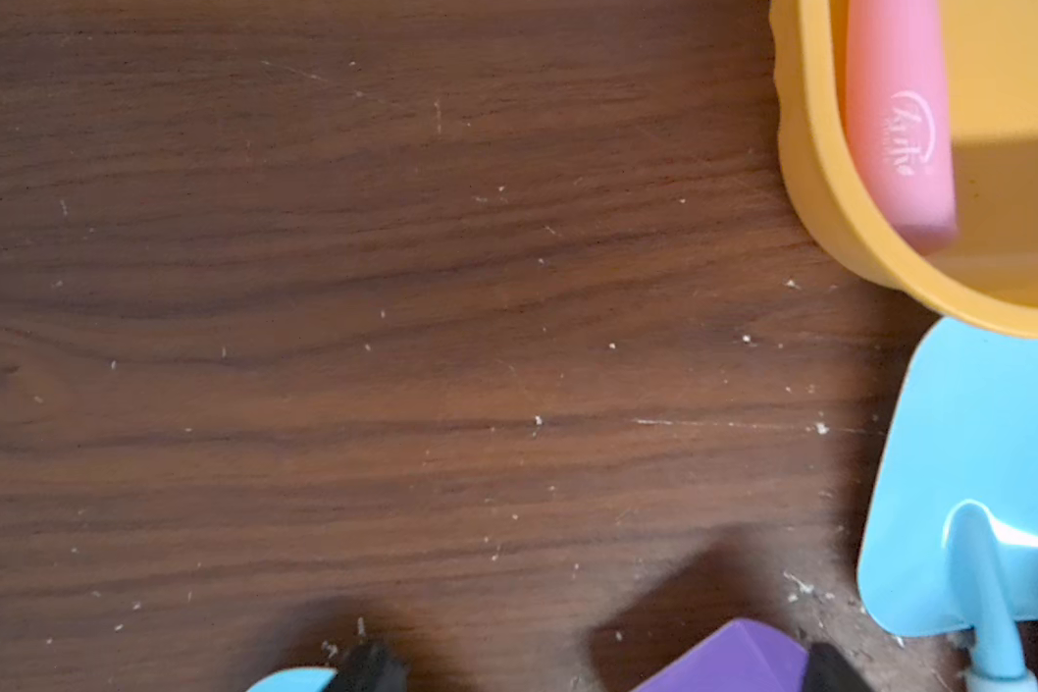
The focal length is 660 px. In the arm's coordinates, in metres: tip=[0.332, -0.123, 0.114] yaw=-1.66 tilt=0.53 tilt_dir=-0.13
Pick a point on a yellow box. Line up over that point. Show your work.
Yellow box: pixel (800, 46)
Spot straight below the gripper: (579, 457)
Error right in the image ≈ 0.045 m
Error up in the image ≈ 0.091 m
Image right, in the arm's axes = (cos(yaw), sin(yaw)) = (cos(-1.66), sin(-1.66)) = (-0.089, -0.996)
Image up, in the arm's axes = (-sin(yaw), cos(yaw)) = (0.996, -0.089)
Move = error right × image right + error up × image up = 0.045 × (-0.089, -0.996) + 0.091 × (0.996, -0.089) = (0.087, -0.053) m
New position = tip + move = (0.332, -0.123) + (0.087, -0.053) = (0.419, -0.176) m
Length of the move = √(0.087² + (-0.053)²) = 0.102 m
Already lined up (within 0.02 m)? 0.102 ≥ 0.02, so no
